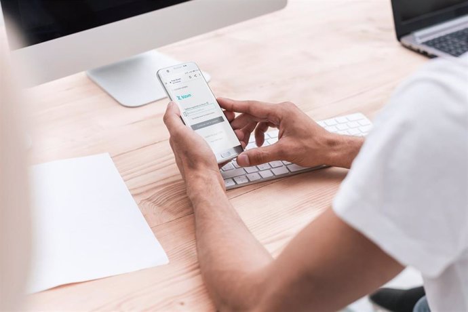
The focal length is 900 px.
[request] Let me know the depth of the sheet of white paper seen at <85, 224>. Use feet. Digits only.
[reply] 4
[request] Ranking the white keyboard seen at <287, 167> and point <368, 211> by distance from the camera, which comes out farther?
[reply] white keyboard seen at <287, 167>
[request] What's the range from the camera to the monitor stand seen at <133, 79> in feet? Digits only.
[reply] 5
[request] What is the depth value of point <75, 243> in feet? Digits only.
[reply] 4
